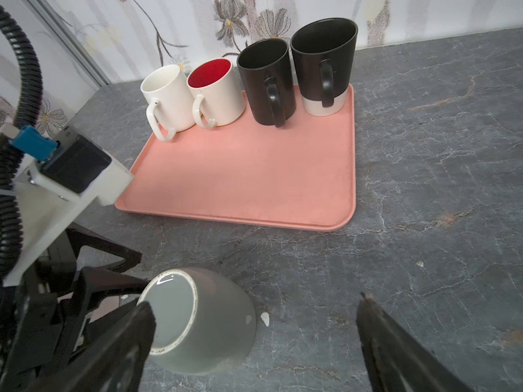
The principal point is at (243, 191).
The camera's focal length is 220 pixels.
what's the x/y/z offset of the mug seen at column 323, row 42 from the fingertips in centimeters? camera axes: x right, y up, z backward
(10.4, 25.5, -23.9)
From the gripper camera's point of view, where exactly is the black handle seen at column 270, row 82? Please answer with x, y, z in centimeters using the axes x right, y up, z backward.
(2.3, 14.1, -31.5)
